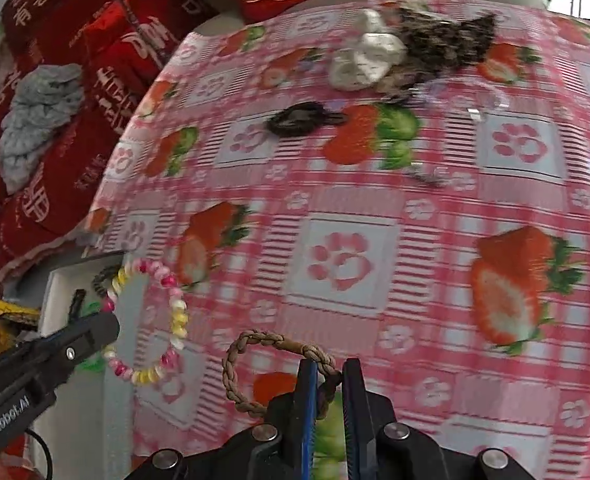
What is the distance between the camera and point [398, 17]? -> 261 mm, roughly.
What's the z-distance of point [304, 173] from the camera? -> I'd estimate 277 mm.
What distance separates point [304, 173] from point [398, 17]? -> About 196 mm, straight-line.
